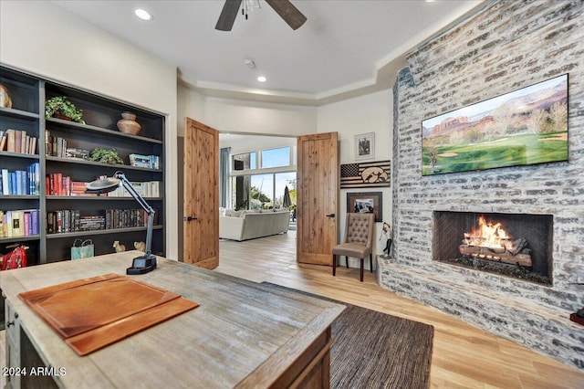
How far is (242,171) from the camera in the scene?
9.87m

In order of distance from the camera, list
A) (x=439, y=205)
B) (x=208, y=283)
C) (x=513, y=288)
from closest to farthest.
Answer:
(x=208, y=283) < (x=513, y=288) < (x=439, y=205)

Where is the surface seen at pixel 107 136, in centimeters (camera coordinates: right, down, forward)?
(-229, -72, 307)

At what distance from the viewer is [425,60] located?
291 centimetres

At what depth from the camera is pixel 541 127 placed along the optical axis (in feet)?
6.91

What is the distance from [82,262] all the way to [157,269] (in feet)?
1.97

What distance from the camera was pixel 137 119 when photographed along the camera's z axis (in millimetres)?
3400

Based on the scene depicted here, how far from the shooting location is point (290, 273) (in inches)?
159

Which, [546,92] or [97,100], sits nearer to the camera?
[546,92]

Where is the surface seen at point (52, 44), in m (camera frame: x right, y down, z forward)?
(-2.30, -1.44, 2.38)

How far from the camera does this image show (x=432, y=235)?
2961 millimetres

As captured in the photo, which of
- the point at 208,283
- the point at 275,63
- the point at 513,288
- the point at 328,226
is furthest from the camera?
the point at 328,226

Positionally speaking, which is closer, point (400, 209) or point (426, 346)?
point (426, 346)

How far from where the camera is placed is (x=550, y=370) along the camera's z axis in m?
1.79

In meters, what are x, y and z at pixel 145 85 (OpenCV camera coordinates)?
(-1.84, -1.37, 3.12)

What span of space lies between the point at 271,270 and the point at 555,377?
3.26 m

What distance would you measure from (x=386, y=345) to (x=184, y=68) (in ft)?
13.5

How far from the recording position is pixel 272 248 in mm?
5938

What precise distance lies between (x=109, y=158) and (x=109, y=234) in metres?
0.95

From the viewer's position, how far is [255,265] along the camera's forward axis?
14.6 ft

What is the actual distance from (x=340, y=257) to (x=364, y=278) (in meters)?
0.84

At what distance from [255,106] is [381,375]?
4290 mm

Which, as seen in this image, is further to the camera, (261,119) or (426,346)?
(261,119)
